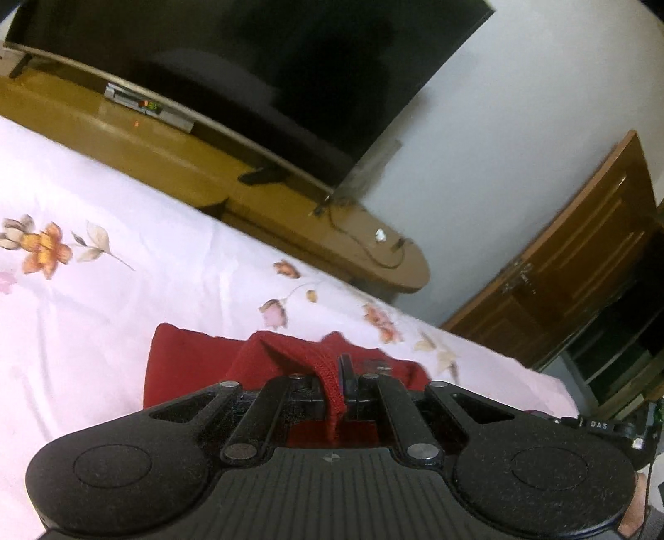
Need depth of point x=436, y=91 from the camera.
I'd say 32.8 inches.

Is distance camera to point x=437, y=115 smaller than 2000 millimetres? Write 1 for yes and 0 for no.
1

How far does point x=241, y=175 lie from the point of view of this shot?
About 24.4 inches from the camera.

